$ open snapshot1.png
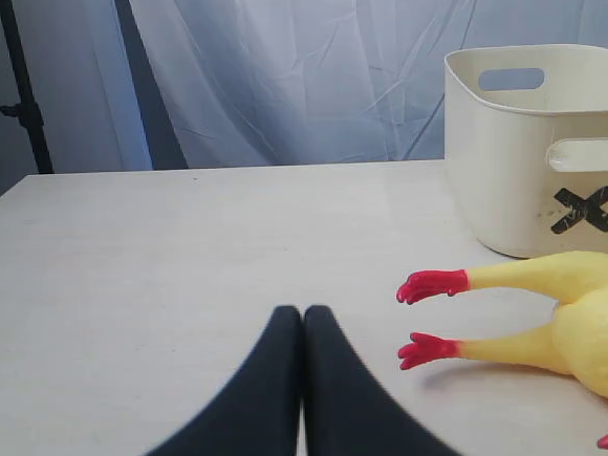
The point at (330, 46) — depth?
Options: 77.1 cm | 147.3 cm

77.1 cm

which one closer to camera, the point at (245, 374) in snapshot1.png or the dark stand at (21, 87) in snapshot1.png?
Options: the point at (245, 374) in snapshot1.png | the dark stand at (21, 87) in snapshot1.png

the point at (245, 374) in snapshot1.png

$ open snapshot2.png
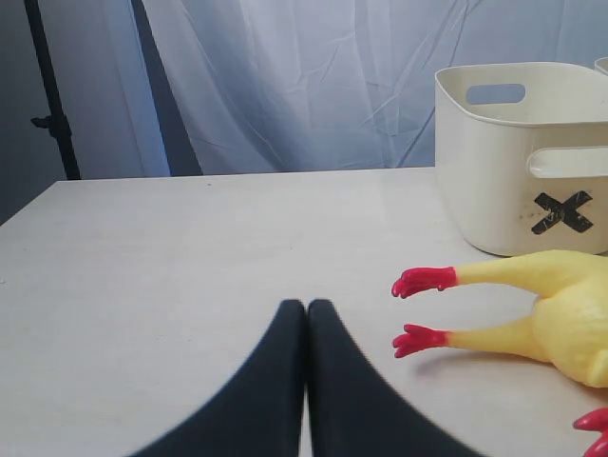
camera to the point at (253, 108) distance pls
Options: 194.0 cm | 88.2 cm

88.2 cm

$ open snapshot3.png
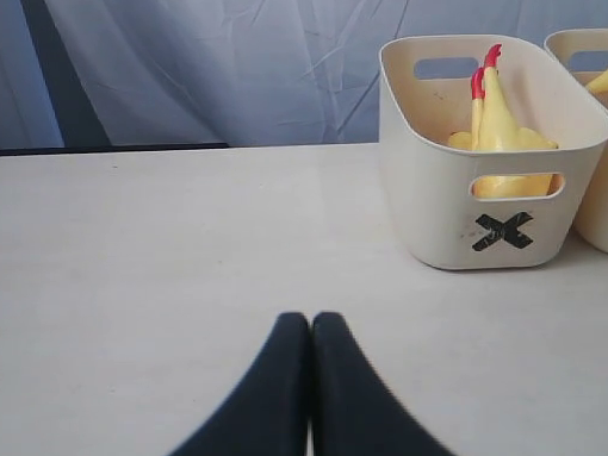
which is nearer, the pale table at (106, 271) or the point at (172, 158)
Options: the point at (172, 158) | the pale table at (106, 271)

the pale table at (106, 271)

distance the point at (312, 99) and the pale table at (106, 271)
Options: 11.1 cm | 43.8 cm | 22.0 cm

43.8 cm

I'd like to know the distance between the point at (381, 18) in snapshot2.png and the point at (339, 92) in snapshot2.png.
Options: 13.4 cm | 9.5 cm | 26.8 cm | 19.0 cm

13.4 cm

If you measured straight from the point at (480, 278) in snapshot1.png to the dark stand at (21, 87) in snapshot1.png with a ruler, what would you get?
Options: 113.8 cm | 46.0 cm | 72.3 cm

72.3 cm

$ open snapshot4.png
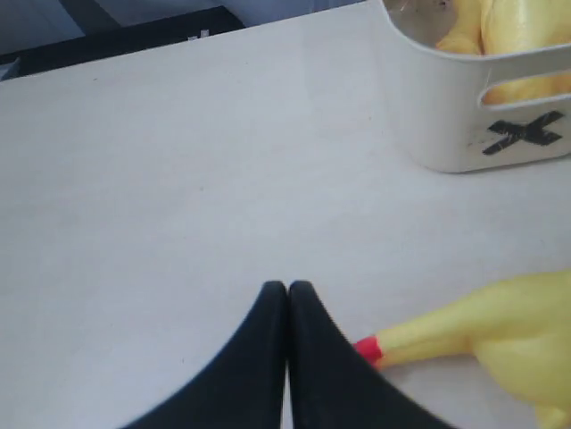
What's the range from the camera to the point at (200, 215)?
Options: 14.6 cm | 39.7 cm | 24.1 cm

39.7 cm

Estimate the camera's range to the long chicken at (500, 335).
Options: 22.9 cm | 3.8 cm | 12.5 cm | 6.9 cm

22.9 cm

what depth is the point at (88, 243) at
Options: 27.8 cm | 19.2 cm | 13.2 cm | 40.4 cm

40.4 cm

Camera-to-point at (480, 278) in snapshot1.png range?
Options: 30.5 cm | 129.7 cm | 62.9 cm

30.5 cm

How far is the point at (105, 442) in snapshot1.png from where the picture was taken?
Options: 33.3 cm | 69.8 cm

33.3 cm

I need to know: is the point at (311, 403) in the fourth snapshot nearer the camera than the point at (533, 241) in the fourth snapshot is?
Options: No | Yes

Yes

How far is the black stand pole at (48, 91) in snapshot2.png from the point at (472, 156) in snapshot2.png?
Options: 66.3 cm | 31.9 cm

66.3 cm

